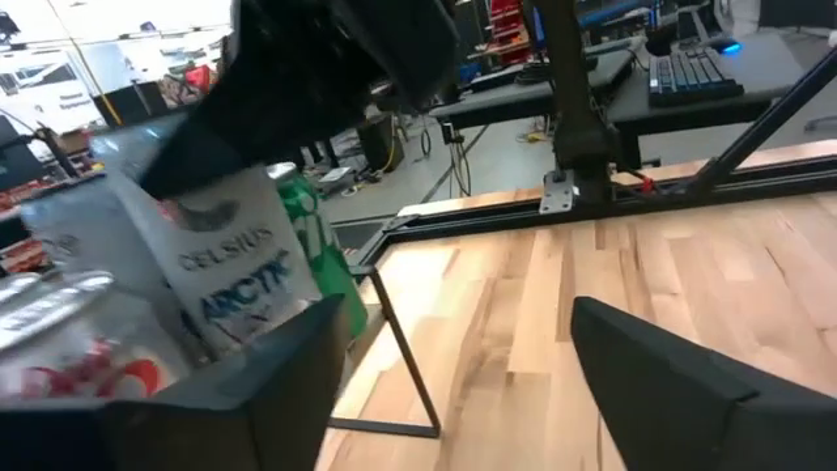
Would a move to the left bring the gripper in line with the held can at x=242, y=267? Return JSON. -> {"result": true}
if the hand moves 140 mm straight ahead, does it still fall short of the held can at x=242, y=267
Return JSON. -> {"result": false}
